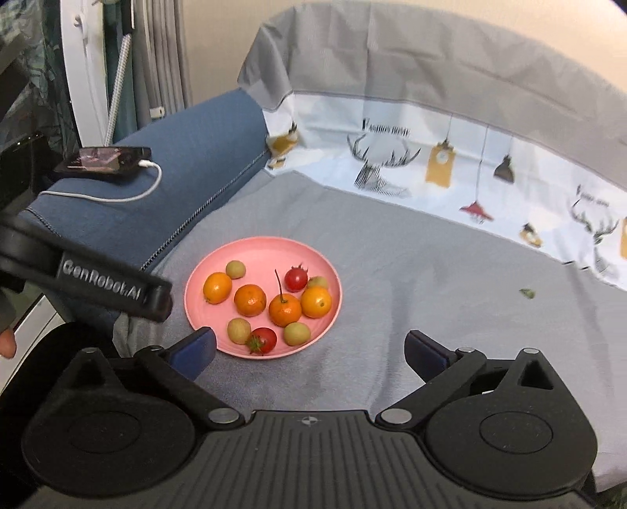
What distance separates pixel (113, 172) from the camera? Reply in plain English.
From where the picture was taken, pixel (113, 172) is about 11.8 inches away.
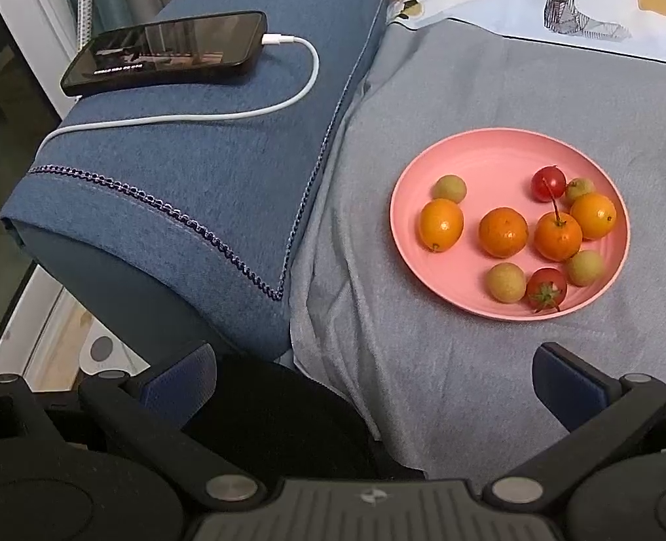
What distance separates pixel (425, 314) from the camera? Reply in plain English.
From where the picture was taken, pixel (425, 314) is about 14.1 inches away.
